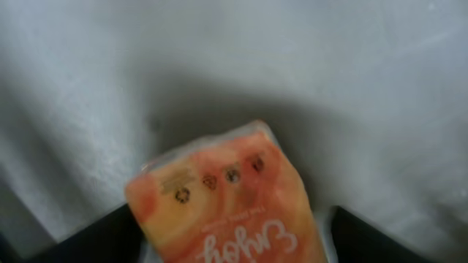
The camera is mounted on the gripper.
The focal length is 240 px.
jaw tip to the red packet distance: 27 millimetres
